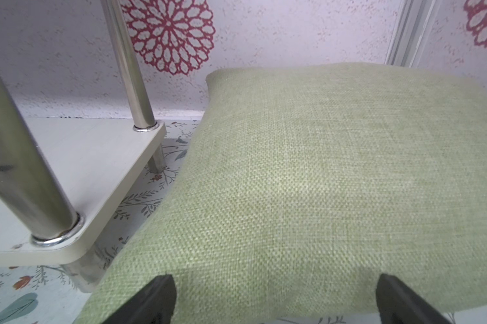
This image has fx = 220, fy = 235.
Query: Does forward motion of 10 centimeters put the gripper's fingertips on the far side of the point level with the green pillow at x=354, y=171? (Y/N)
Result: Y
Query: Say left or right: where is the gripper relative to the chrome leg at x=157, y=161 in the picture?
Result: Right
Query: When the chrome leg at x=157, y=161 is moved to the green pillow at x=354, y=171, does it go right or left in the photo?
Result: Right
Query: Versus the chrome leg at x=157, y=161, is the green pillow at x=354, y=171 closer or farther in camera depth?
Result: Closer
